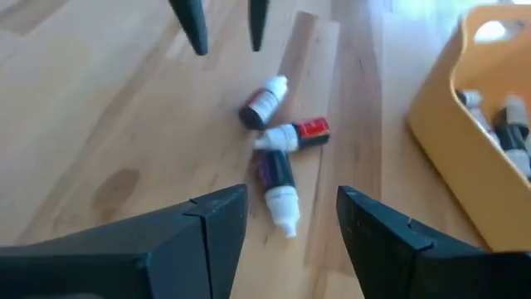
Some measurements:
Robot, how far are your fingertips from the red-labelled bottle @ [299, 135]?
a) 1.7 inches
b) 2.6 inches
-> b
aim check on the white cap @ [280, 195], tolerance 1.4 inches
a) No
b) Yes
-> b
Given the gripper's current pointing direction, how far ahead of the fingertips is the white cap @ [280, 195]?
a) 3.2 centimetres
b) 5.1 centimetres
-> a
